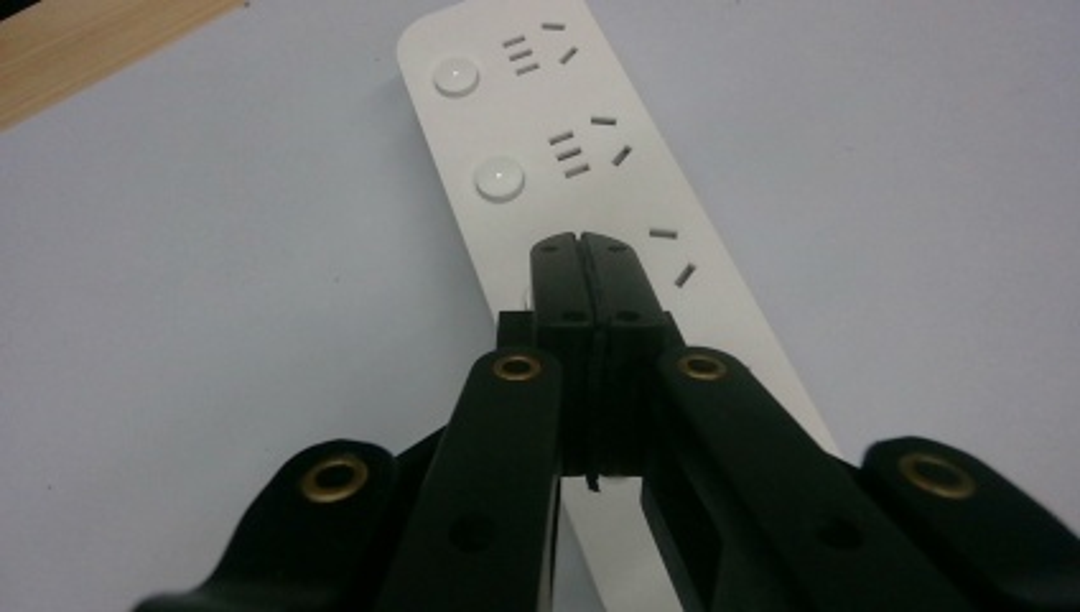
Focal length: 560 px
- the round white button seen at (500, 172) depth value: 0.17 meters
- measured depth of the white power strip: 0.17 meters
